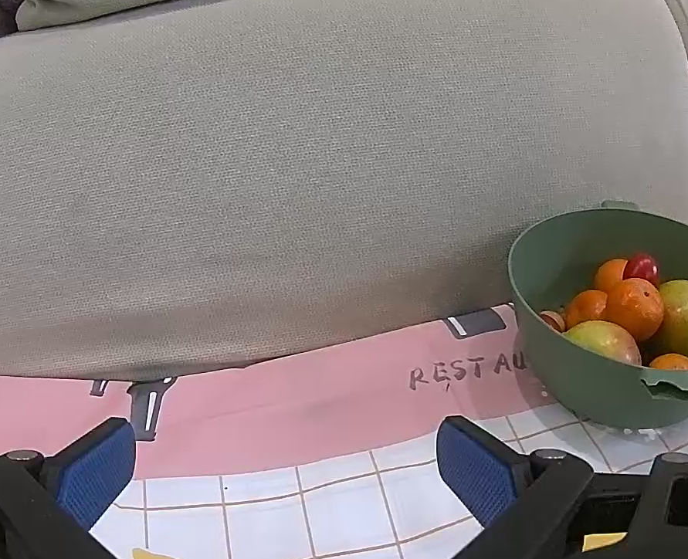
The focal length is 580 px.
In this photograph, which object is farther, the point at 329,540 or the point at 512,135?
the point at 512,135

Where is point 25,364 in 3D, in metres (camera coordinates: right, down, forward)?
(-0.258, 0.068, 0.420)

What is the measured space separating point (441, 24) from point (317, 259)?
0.208 metres

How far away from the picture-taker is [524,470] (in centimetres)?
10.3

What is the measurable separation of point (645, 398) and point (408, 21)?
12.40 inches

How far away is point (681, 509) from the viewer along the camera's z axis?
86 millimetres

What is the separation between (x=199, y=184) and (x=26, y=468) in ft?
1.112

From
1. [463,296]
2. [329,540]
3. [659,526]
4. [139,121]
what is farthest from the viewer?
[463,296]

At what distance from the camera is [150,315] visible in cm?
42.4

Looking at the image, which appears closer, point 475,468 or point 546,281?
point 475,468

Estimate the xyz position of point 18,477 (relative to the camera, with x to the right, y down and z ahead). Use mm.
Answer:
(-54, 33, 83)

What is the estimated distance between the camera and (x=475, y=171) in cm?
43.8

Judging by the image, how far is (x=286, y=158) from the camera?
415 millimetres

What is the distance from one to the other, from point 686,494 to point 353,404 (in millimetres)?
313

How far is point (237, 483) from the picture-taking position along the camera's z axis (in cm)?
34.0

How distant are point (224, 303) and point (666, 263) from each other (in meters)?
0.352

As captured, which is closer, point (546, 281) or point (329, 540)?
point (329, 540)

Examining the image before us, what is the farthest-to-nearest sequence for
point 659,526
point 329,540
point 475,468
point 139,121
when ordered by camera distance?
point 139,121, point 329,540, point 475,468, point 659,526

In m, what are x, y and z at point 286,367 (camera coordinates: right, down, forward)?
(-0.043, 0.066, 0.433)

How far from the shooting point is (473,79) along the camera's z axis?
0.427 meters

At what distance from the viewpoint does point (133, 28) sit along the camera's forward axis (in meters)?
0.400

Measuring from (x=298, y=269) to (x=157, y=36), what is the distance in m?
0.208

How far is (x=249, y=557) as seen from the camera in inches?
11.71
